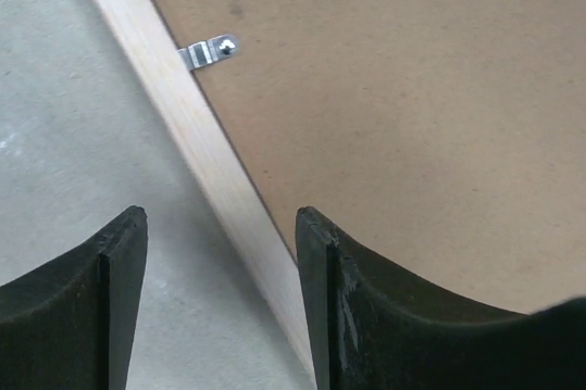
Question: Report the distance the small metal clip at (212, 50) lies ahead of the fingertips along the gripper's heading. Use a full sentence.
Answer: The small metal clip at (212, 50) lies ahead of the gripper tips, along the gripper axis, by 4.7 centimetres.

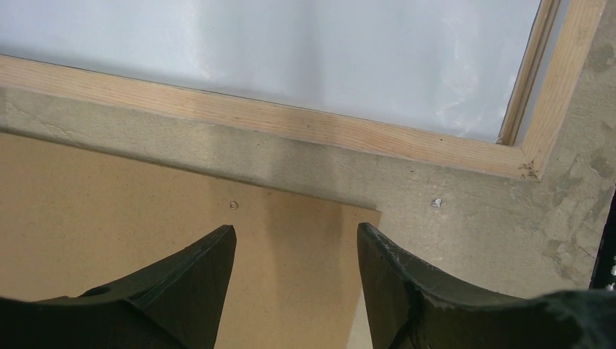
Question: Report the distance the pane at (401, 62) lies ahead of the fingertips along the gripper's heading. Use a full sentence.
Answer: The pane at (401, 62) lies ahead of the gripper tips, along the gripper axis, by 6.9 centimetres.

